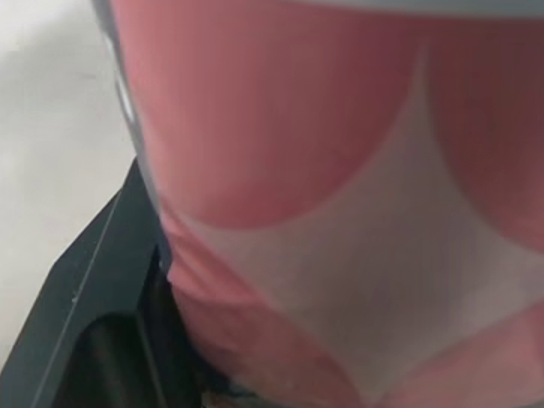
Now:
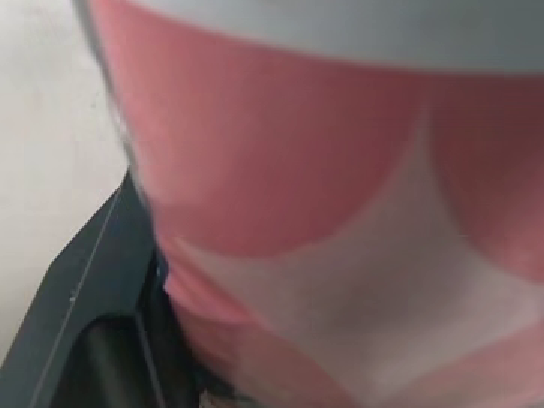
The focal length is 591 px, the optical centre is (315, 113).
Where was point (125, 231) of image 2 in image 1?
on the gripper
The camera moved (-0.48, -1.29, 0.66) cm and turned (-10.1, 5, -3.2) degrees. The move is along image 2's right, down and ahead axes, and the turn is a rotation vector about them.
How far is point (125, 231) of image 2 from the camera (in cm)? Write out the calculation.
In image 1: it moves with the camera, so can't triangulate
Estimated depth ≈ 6.7 cm
